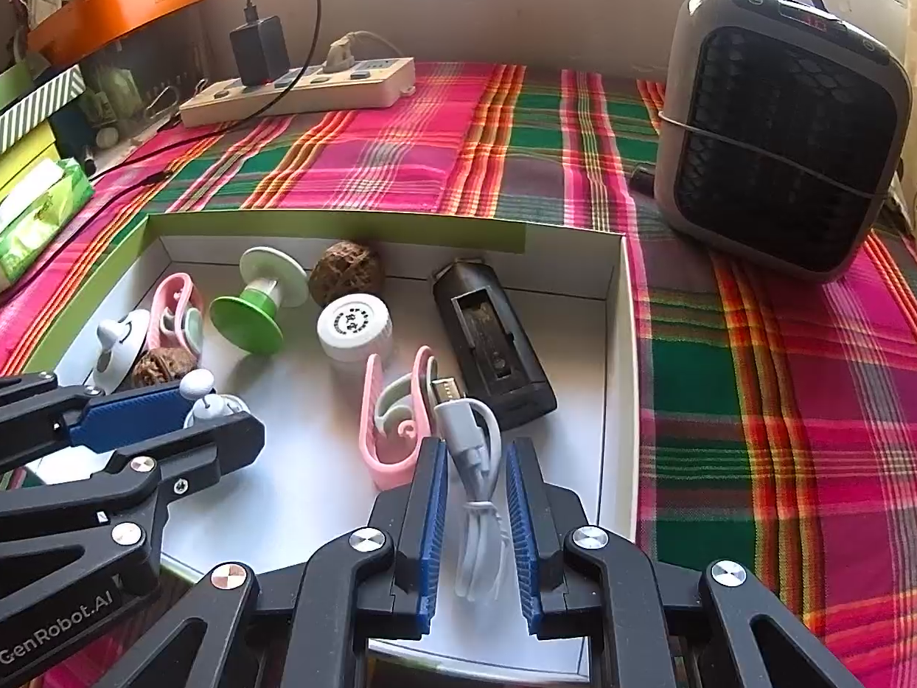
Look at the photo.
### If the camera pans left, will the grey heater drift toward the middle of the frame?
[A] no [B] yes
A

### In this photo, which way should my eyes move to go from the grey heater to the power strip, left or right?
[A] right [B] left
B

### If a loop walks image rows from top to bottom, which of the black charger or the power strip does it hit first?
[A] the power strip [B] the black charger
A

### If you packed items into a bag while scanning the picture left to right, would the power strip go in after the black charger?
[A] no [B] yes
A

### If a radar at the camera scanned the scene, which of the black charger or the power strip would give the longer echo delay?
[A] the black charger [B] the power strip
B

